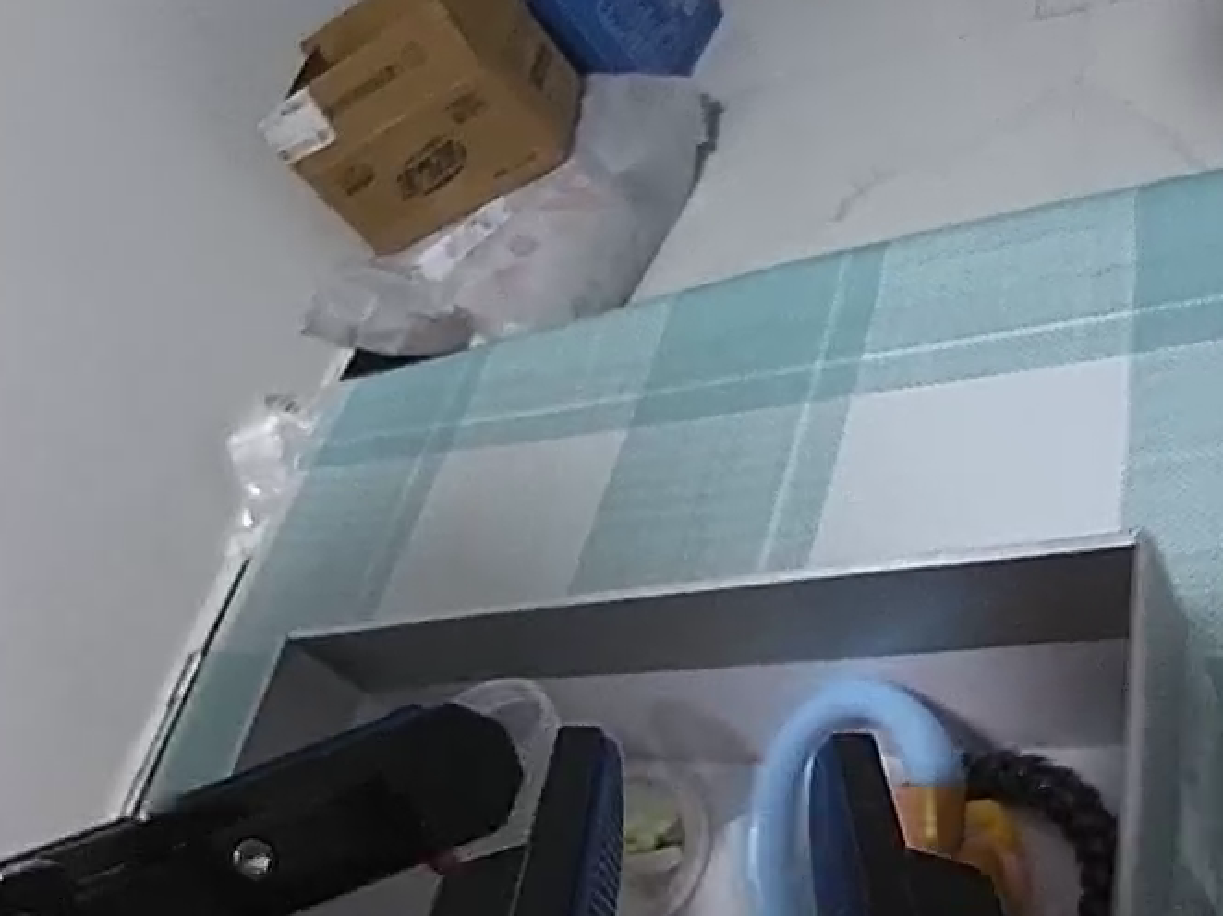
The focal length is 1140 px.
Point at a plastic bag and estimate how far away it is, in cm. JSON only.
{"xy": [568, 246], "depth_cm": 106.5}
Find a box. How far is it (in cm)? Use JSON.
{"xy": [433, 95], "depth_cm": 104.7}
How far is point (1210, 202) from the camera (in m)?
0.243
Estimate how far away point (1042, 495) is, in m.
0.225
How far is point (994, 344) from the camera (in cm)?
25.7
